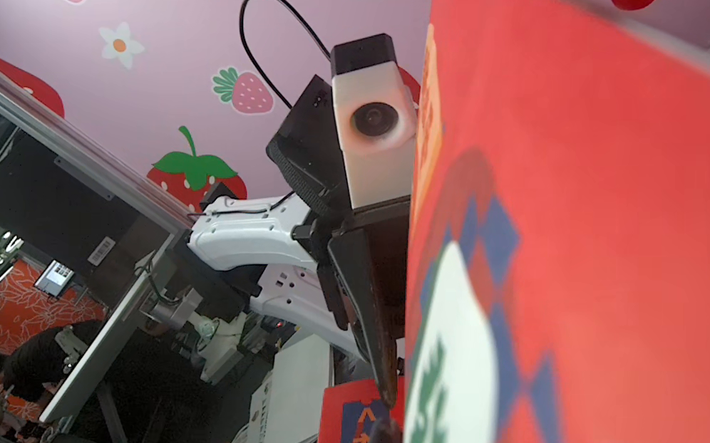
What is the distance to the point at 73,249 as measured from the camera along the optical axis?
3.116 ft

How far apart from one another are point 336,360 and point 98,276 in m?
0.480

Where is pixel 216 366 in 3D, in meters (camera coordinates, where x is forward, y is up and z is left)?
(1.513, -0.391, 0.399)

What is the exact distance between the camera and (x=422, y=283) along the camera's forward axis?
97 mm

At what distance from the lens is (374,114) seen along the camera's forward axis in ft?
0.730

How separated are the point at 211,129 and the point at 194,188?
0.362ft

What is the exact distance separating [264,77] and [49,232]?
1.628 feet

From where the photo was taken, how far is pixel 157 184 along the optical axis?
0.861m

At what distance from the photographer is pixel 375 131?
227 mm

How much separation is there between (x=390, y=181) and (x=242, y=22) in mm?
573

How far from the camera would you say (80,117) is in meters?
0.805

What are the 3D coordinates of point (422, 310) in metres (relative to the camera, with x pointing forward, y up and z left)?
(0.093, -0.016, -0.013)

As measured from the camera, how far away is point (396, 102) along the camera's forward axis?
0.211 meters

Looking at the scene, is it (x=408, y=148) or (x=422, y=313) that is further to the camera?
(x=408, y=148)

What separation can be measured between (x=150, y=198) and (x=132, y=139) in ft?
0.315

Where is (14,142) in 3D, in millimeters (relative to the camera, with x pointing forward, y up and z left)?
(878, 133, 578)

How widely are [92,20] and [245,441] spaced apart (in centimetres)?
80.8

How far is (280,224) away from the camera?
49.9 cm

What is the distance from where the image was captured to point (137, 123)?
808 millimetres
